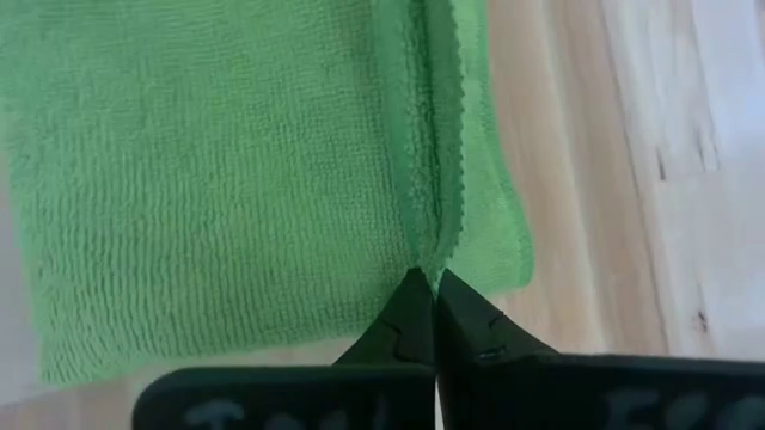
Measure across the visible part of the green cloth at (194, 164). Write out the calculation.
Physical span ~ 16.2 cm
Opposite edges: (11, 196), (492, 112)
Apparent span = sqrt((492 - 11)**2 + (196 - 112)**2) = 488 px
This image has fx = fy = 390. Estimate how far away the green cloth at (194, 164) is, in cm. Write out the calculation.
Distance = focal length * physical span / apparent span = 390 * 16.2 / 488 = 12.9 cm
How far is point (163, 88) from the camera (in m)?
0.122
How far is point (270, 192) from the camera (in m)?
0.127
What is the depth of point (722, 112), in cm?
19.2
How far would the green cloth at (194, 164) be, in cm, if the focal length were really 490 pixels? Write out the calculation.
Distance = focal length * physical span / apparent span = 490 * 16.2 / 488 = 16.3 cm
